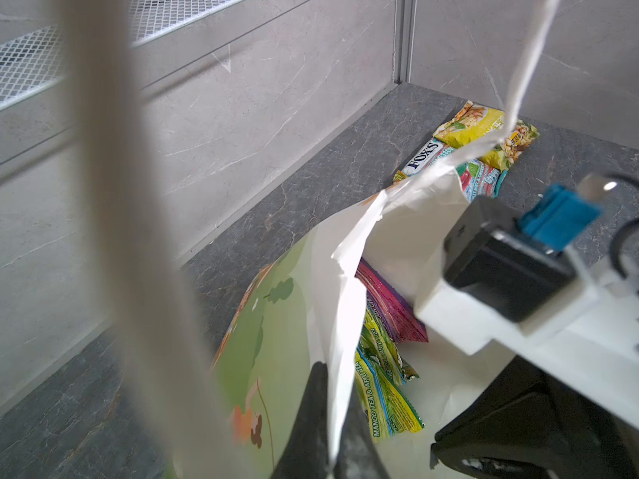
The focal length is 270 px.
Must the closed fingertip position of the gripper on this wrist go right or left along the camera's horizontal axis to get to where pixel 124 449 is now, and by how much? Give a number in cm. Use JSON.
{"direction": "left", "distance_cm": 22.7}

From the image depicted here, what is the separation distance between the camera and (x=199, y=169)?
17.19 inches

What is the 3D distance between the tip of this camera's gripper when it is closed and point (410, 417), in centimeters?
20.9

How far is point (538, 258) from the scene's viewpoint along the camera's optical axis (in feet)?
0.271

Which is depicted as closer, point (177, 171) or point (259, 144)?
point (177, 171)

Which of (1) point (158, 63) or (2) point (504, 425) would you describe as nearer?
(2) point (504, 425)

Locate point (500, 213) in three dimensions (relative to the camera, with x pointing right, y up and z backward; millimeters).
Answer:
(66, 9, -94)

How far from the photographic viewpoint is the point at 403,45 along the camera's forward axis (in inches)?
24.74

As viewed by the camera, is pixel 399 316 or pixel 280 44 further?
pixel 280 44

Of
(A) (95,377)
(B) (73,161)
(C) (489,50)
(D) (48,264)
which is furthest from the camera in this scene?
(C) (489,50)

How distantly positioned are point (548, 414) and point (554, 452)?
1.2 cm

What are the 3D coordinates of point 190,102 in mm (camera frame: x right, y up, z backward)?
(-182, 183, -381)

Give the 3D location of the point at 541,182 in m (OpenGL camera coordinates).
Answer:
(0.371, 0.089, -0.426)

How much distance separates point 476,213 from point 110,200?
1.437ft

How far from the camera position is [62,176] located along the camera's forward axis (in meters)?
0.324

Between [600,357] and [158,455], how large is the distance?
1.333 ft

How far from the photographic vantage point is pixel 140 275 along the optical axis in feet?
1.439

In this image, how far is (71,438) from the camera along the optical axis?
347 millimetres

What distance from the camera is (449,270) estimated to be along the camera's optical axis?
9.3 cm

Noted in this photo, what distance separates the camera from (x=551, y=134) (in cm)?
47.7

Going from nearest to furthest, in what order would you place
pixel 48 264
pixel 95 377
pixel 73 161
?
pixel 73 161, pixel 48 264, pixel 95 377

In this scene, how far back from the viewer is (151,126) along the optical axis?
36.2cm

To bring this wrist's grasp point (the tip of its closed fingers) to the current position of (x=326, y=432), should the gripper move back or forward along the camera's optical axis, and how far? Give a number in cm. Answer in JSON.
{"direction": "back", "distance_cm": 2.7}

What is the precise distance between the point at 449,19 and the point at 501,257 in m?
0.686

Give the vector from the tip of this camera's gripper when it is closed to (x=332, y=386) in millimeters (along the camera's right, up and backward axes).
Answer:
(0, 9, 20)

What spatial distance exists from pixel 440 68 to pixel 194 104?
57.4 cm

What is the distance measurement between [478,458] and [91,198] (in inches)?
18.17
